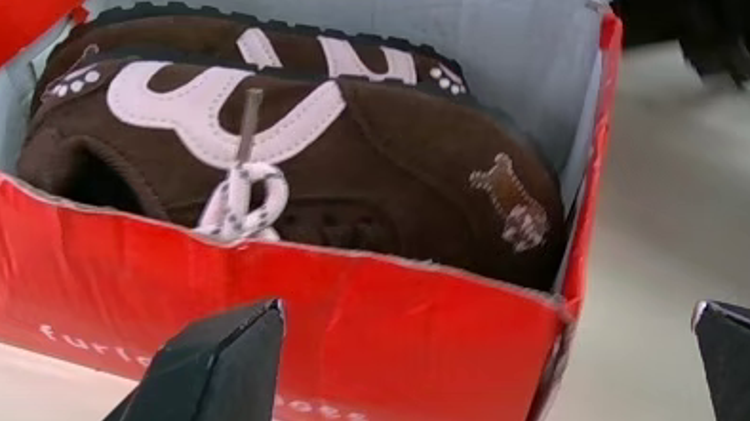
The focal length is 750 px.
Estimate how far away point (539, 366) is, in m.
0.174
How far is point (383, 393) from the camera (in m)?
0.196
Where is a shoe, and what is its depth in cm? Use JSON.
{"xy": [358, 164], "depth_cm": 21.2}
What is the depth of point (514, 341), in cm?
17.0
